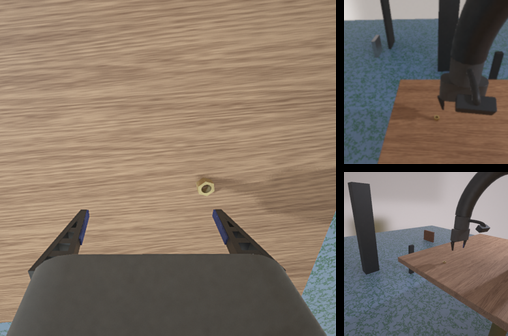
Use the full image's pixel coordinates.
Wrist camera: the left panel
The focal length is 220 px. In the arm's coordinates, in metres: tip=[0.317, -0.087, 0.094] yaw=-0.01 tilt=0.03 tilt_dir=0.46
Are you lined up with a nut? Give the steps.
Nut: at (206, 189)
Spot straight below the gripper: (144, 159)
Error right in the image ≈ 0.067 m
Error up in the image ≈ -0.035 m
Image right, in the arm's axes = (cos(yaw), sin(yaw)) = (cos(-0.01), sin(-0.01)) = (1.000, -0.010)
Image up, in the arm's axes = (-sin(yaw), cos(yaw)) = (0.010, 1.000)
Move = error right × image right + error up × image up = 0.067 × (1.000, -0.010) + (-0.035) × (0.010, 1.000) = (0.067, -0.036) m
Goal = tip + move = (0.317, -0.087) + (0.067, -0.036) = (0.384, -0.123) m
Distance to move = √(0.067² + (-0.036)²) = 0.076 m
Lined up (within 0.02 m)? 0.076 ≥ 0.02, so no
